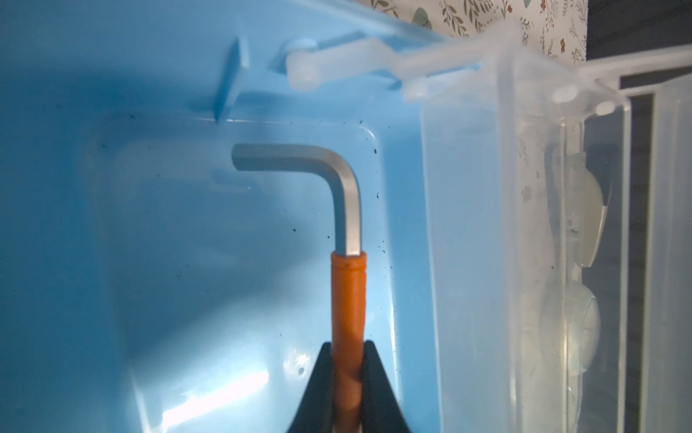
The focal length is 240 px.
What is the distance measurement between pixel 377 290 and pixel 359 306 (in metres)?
0.085

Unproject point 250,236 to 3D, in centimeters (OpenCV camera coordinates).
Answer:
(-4.5, 0.9, 11.4)

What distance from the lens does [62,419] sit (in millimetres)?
84

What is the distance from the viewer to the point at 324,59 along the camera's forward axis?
0.068 m

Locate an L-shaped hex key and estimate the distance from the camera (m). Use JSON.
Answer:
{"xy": [346, 209], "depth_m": 0.075}

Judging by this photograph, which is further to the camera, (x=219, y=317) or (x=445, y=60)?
(x=219, y=317)

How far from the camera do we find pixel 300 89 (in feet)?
0.250

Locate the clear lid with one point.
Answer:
(479, 224)

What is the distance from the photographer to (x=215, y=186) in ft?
0.346

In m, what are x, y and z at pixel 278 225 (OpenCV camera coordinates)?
(-0.034, 0.004, 0.121)

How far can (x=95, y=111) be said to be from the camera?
0.083 metres

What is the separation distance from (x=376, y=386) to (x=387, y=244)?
0.321 feet

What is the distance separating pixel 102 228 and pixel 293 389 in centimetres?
11.0

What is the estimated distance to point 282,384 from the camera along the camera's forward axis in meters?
0.126

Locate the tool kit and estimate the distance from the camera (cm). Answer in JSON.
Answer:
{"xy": [168, 262], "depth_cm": 9.7}

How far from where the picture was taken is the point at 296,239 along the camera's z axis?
0.416 feet

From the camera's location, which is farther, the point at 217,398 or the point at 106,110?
the point at 217,398

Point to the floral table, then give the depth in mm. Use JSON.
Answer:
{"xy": [487, 14], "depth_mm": 224}

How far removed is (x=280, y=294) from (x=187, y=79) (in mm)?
92

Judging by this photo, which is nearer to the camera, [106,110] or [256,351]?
[106,110]

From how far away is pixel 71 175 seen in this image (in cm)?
8.2
